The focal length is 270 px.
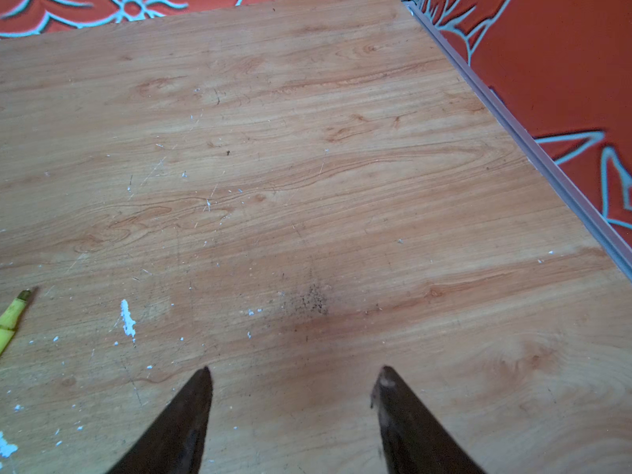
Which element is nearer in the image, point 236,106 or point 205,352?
point 205,352

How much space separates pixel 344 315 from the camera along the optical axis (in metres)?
0.198

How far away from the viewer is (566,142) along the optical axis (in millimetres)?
323

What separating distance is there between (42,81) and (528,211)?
54.9 centimetres

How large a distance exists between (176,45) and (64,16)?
199mm

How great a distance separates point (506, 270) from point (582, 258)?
0.064 meters

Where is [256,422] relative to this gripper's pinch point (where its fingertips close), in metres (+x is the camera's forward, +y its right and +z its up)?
(0.071, -0.028, -0.060)

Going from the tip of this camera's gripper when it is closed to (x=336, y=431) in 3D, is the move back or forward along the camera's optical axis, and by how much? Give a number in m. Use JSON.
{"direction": "forward", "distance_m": 0.072}

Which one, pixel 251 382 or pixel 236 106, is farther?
pixel 236 106

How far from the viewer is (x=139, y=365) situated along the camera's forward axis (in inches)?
6.87

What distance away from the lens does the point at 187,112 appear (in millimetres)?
282

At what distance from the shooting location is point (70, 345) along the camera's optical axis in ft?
0.579

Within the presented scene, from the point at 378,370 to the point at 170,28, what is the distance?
0.472 metres

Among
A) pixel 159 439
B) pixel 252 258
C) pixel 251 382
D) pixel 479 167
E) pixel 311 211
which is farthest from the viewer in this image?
pixel 479 167

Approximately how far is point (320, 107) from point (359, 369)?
24.7 centimetres

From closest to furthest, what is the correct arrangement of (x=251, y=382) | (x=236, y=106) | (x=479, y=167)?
(x=251, y=382)
(x=479, y=167)
(x=236, y=106)

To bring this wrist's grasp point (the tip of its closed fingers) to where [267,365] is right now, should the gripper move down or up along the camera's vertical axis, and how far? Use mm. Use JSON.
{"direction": "down", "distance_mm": 34}

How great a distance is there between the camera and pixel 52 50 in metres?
0.324

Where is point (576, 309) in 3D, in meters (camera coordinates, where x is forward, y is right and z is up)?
(0.211, 0.188, -0.049)

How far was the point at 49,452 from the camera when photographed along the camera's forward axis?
0.496ft

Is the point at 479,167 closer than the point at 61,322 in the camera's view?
No

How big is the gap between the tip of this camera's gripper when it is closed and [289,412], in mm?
93

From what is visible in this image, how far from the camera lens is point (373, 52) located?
0.344 meters

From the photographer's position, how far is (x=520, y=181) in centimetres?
26.2

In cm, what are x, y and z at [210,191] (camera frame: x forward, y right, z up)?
(23.9, -9.9, 4.0)

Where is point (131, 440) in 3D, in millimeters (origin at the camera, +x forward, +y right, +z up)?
(157, -113, -117)

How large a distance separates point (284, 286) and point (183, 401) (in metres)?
0.132
